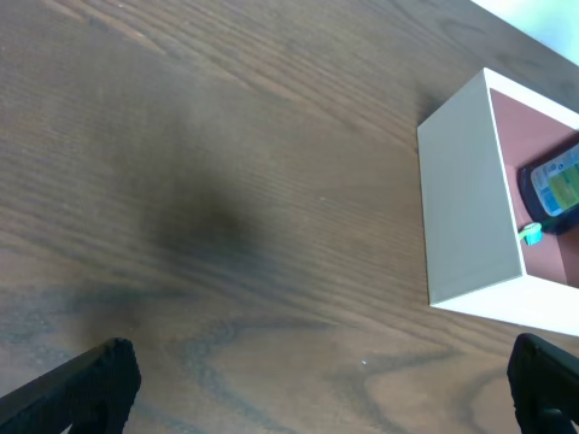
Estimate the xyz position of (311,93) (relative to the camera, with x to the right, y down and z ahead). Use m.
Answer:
(0.021, -0.114, 0.361)

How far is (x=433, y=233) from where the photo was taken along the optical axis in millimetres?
330

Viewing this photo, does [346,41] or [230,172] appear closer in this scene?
[230,172]

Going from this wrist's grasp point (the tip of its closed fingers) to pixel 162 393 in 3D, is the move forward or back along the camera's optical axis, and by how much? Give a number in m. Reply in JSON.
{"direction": "forward", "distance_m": 0.127}

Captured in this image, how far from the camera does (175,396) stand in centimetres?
22.5

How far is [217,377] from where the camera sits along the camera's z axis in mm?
236

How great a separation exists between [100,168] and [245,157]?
100 mm

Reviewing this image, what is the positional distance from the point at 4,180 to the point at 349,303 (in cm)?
23.3

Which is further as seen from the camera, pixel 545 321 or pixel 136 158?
pixel 545 321

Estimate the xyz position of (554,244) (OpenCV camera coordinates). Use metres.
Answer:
(0.287, 0.029, 0.404)

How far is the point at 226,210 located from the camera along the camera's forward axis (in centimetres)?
28.2

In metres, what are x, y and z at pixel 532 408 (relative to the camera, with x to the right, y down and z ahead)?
(0.054, 0.042, 0.082)

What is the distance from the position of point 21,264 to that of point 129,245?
0.182 ft

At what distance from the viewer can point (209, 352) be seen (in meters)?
0.240

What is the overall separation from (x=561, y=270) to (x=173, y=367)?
1.269ft

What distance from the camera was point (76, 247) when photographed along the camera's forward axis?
0.236 metres

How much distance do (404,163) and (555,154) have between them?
174mm

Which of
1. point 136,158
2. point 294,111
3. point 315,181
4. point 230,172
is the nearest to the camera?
point 136,158

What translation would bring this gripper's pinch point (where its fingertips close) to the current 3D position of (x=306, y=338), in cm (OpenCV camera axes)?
(0.7, 4.9, 17.1)

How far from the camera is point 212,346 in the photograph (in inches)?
9.54

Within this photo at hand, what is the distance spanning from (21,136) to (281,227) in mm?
175

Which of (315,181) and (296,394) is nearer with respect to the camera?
(296,394)

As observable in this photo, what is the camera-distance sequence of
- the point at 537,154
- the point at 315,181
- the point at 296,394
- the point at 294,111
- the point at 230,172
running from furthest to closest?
the point at 537,154 > the point at 294,111 > the point at 315,181 > the point at 230,172 > the point at 296,394

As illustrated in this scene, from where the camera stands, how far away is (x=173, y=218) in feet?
0.869

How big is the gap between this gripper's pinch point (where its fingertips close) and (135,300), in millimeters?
172

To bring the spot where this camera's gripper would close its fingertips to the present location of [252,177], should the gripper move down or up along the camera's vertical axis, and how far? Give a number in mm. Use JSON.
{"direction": "up", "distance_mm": 64}

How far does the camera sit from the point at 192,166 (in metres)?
0.285
